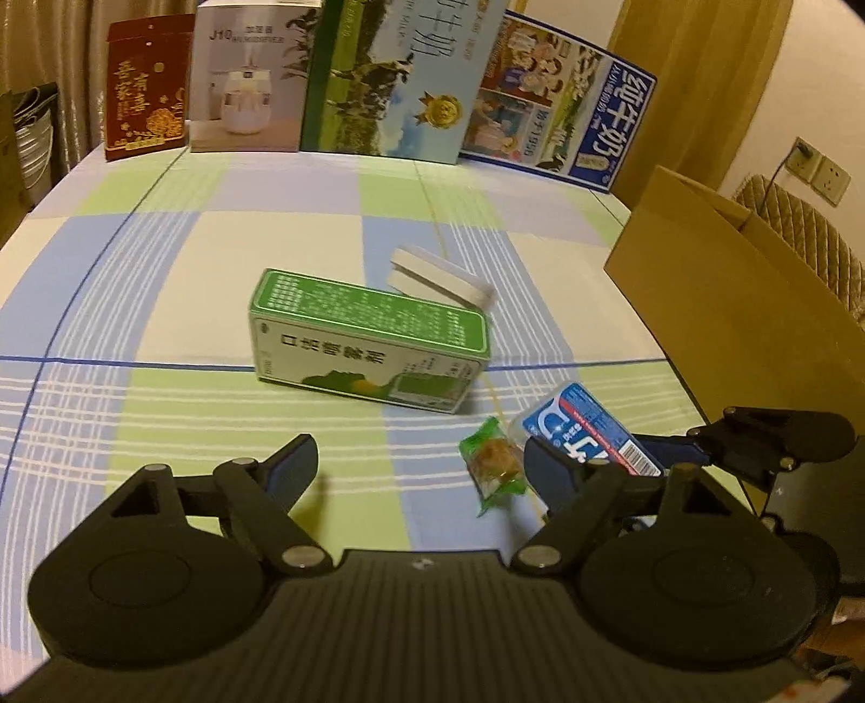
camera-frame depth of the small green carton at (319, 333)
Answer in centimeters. Around 17.9 cm.
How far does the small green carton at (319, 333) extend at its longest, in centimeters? Around 11.2 cm.
